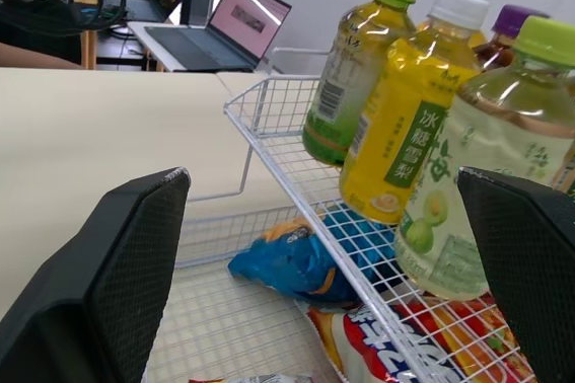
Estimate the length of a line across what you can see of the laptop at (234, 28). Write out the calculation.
True size ≈ 35.7 cm
Edge pixels: (179, 61), (282, 1)
Size in the image = √((282 − 179)² + (61 − 1)²) = 119 px
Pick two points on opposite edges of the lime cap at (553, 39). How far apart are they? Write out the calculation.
True size ≈ 1.7 cm
Edge pixels: (547, 60), (559, 21)
Size in the image = √((559 − 547)² + (60 − 21)²) = 41 px
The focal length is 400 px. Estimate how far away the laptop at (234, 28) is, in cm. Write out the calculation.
Distance from the camera = focal length × true size / size in the image = 400 × 35.7 / 119 = 120.0 cm
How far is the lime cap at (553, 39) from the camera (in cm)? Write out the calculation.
Distance from the camera = focal length × true size / size in the image = 400 × 1.7 / 41 = 16.6 cm
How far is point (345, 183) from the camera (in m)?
0.273
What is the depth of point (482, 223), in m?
0.092
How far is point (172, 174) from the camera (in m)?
0.090
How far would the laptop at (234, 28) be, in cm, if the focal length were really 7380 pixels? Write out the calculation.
Distance from the camera = focal length × true size / size in the image = 7380 × 35.7 / 119 = 2214.0 cm
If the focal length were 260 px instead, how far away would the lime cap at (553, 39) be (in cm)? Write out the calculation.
Distance from the camera = focal length × true size / size in the image = 260 × 1.7 / 41 = 10.8 cm
